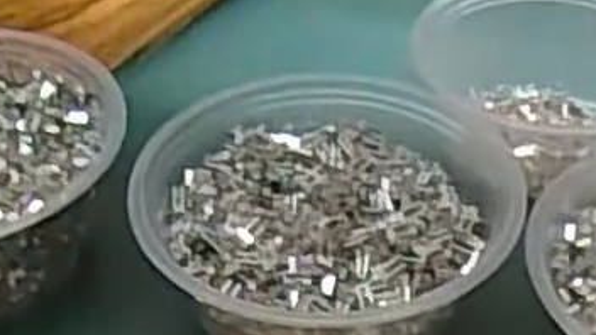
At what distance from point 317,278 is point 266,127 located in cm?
8.0

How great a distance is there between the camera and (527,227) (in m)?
0.393

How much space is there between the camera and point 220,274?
397 millimetres

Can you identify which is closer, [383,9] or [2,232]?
[2,232]

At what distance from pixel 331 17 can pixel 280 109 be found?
0.520 feet

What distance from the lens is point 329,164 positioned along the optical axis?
43.4cm

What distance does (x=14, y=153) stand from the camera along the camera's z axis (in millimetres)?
444

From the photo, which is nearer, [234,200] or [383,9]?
[234,200]

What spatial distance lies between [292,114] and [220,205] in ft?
0.183

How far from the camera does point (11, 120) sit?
0.464m

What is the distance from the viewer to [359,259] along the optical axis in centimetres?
39.7

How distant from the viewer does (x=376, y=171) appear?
1.422 feet

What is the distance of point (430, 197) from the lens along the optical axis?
1.387 ft

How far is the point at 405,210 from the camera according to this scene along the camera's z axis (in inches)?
16.19

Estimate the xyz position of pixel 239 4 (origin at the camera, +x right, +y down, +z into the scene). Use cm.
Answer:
(-3.1, -8.5, 61.7)

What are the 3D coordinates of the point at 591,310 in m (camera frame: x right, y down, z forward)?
(0.097, 0.047, 0.380)

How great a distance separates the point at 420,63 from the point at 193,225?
132 mm

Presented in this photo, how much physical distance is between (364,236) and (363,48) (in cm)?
19.0

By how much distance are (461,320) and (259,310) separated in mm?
94

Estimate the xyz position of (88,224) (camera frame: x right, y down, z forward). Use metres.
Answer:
(-0.081, 0.022, 0.450)
